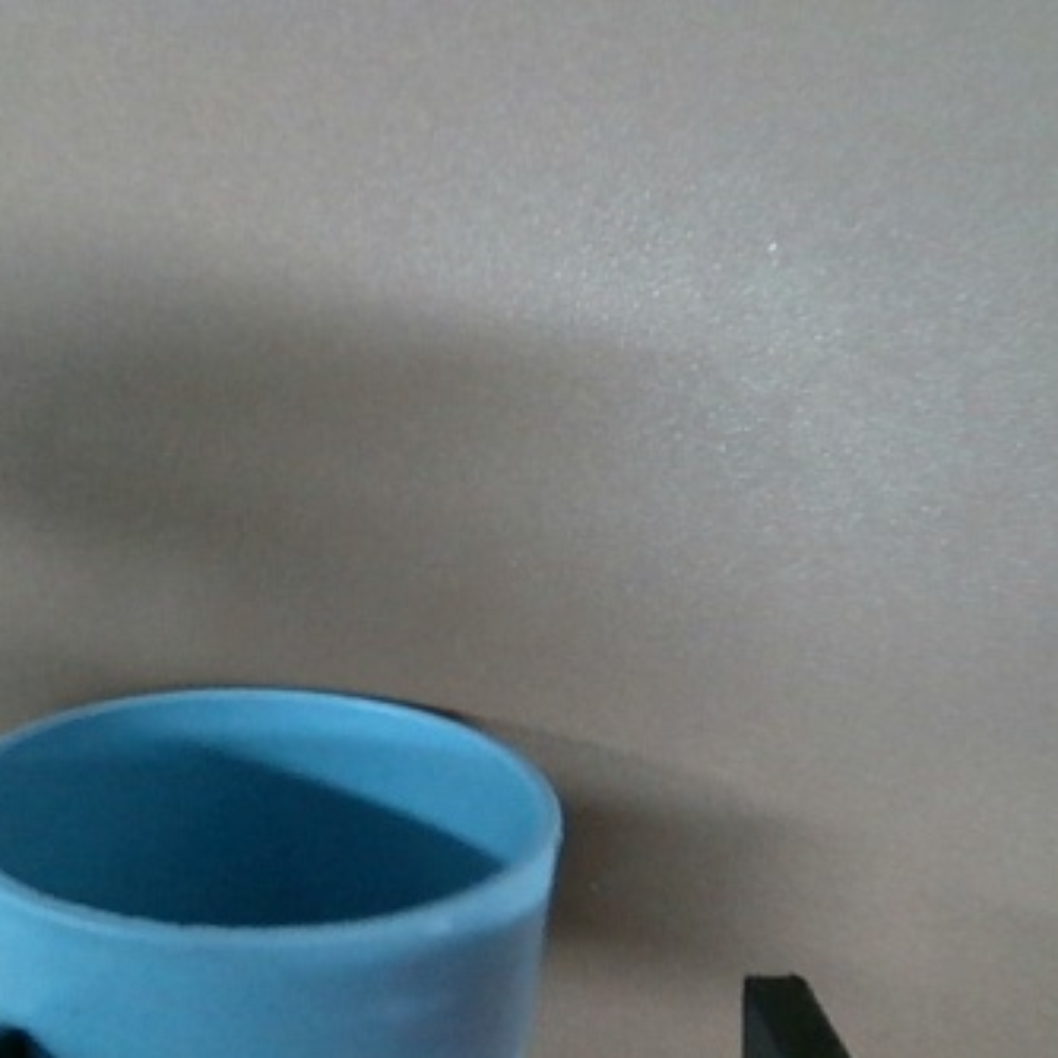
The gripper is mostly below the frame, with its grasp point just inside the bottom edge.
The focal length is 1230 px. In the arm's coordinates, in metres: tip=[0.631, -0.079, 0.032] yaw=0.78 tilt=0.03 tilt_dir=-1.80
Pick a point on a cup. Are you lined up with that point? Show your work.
Cup: at (235, 999)
Where the gripper would land: (386, 1008)
Gap right in the picture ≈ -0.014 m
Gap up in the picture ≈ 0.016 m
Picture right, in the arm's axes = (cos(yaw), sin(yaw)) = (cos(0.78), sin(0.78)) = (0.711, 0.703)
Picture up, in the arm's axes = (-sin(yaw), cos(yaw)) = (-0.703, 0.711)
Move = gap right × picture right + gap up × picture up = -0.014 × (0.711, 0.703) + 0.016 × (-0.703, 0.711) = (-0.021, 0.002) m
Goal = tip + move = (0.631, -0.079) + (-0.021, 0.002) = (0.610, -0.077) m
Distance to move = √((-0.021)² + 0.002²) = 0.021 m
Lined up (within 0.02 m)? 0.021 ≥ 0.02, so no
